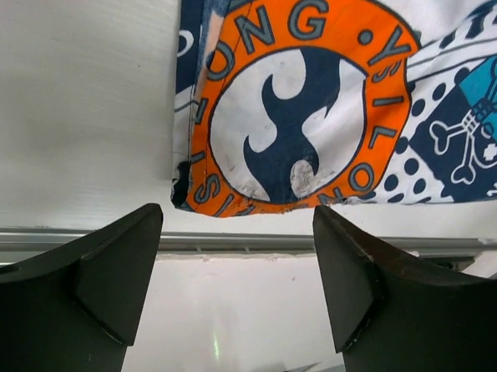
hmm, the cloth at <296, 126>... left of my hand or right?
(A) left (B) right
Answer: B
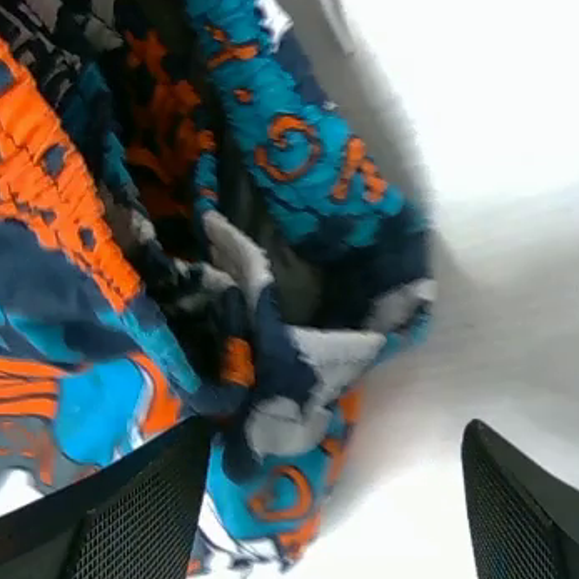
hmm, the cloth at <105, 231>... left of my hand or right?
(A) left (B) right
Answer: A
